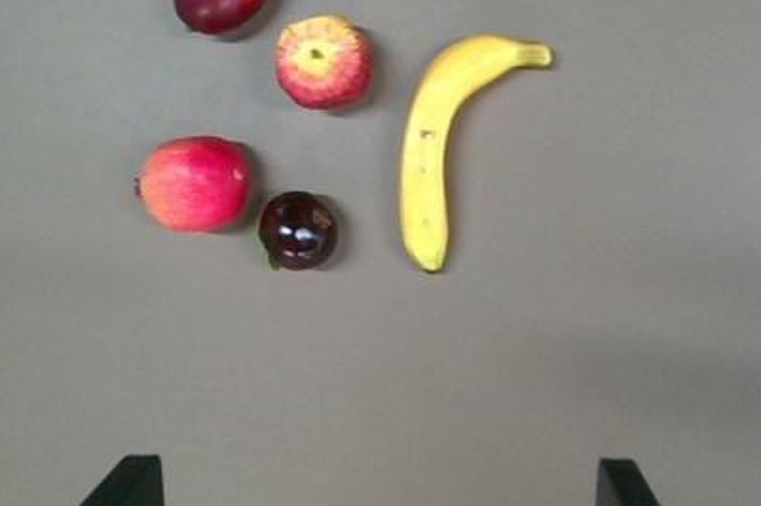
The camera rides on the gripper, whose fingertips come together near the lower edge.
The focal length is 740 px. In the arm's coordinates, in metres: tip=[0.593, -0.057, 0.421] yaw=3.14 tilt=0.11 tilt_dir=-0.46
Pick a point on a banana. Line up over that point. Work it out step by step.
Banana: pixel (426, 150)
Going straight down, the gripper lands at: (466, 274)
Error right in the image ≈ -0.026 m
Error up in the image ≈ 0.097 m
Image right, in the arm's axes = (cos(yaw), sin(yaw)) = (cos(3.14), sin(3.14)) = (-1.000, 0.002)
Image up, in the arm's axes = (-sin(yaw), cos(yaw)) = (-0.002, -1.000)
Move = error right × image right + error up × image up = -0.026 × (-1.000, 0.002) + 0.097 × (-0.002, -1.000) = (0.026, -0.097) m
Target = tip + move = (0.593, -0.057) + (0.026, -0.097) = (0.619, -0.154) m
Distance to move = √(0.026² + (-0.097)²) = 0.100 m
Lined up to begin with (within 0.02 m)? 0.100 ≥ 0.02, so no
